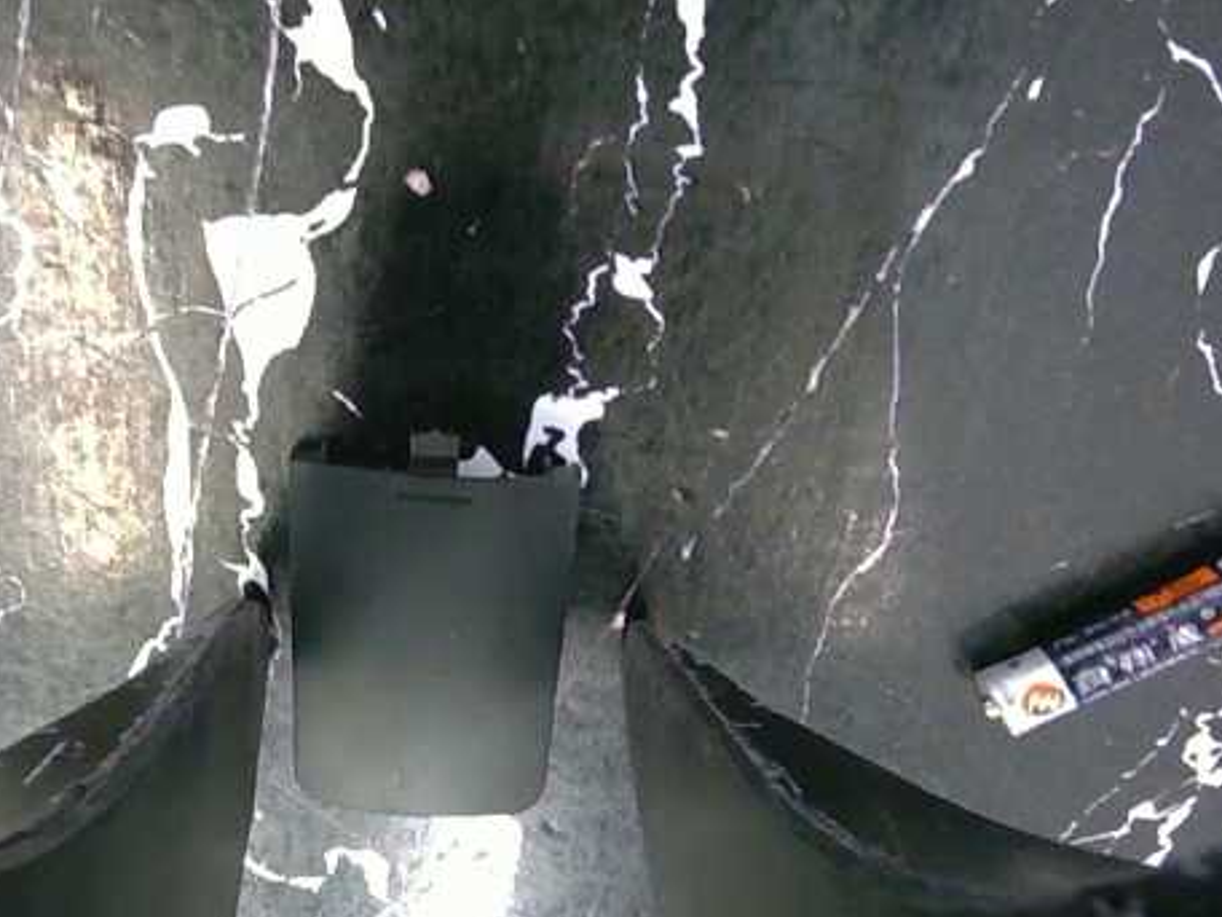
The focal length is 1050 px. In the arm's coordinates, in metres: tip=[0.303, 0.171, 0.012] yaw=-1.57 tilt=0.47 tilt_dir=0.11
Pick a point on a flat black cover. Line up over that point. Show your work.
Flat black cover: at (424, 698)
Spot straight below the gripper: (448, 657)
Offset right in the image ≈ -0.003 m
Offset up in the image ≈ -0.006 m
Image right, in the arm's axes = (cos(yaw), sin(yaw)) = (cos(-1.57), sin(-1.57)) = (0.001, -1.000)
Image up, in the arm's axes = (-sin(yaw), cos(yaw)) = (1.000, 0.001)
Move = offset right · image right + offset up · image up = -0.003 · (0.001, -1.000) + (-0.006) · (1.000, 0.001) = (-0.006, 0.003) m
Target = tip + move = (0.303, 0.171) + (-0.006, 0.003) = (0.297, 0.174) m
Length of the move = √((-0.006)² + 0.003²) = 0.007 m
Lined up before moving (within 0.02 m)? 0.007 < 0.02, so yes
